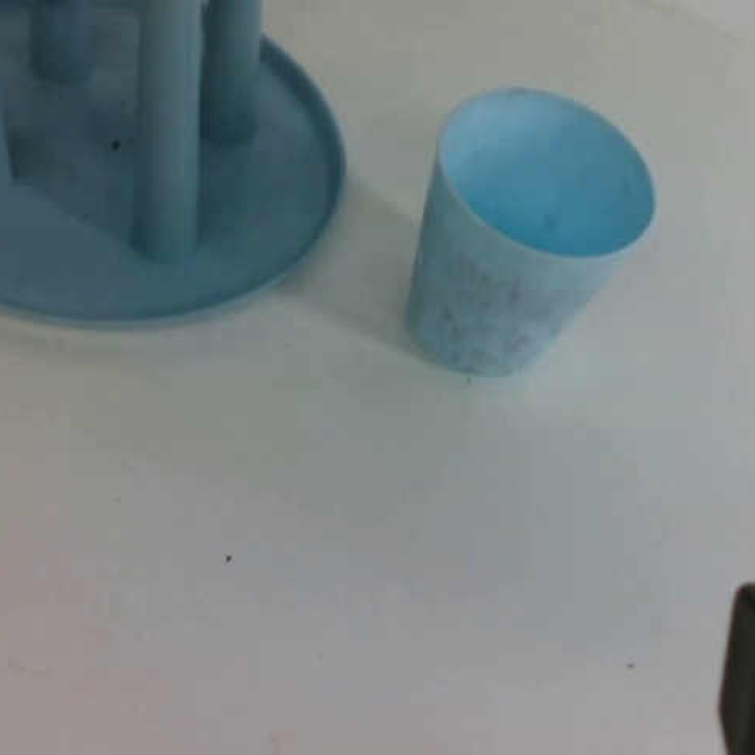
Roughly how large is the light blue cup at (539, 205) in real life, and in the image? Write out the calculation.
Physical size ≈ 10.4 cm
Edges: (507, 374), (561, 97)
Size in the image = sqrt((561 - 507)^2 + (374 - 97)^2) = 282 px
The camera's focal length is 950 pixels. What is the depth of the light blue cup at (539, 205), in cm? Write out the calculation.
Distance from the camera = focal length * physical size / size in the image = 950 * 10.4 / 282 = 35.0 cm
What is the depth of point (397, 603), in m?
0.319
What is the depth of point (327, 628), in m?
0.309
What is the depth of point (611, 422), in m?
0.384
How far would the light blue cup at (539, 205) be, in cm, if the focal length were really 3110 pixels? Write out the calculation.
Distance from the camera = focal length * physical size / size in the image = 3110 * 10.4 / 282 = 114.7 cm
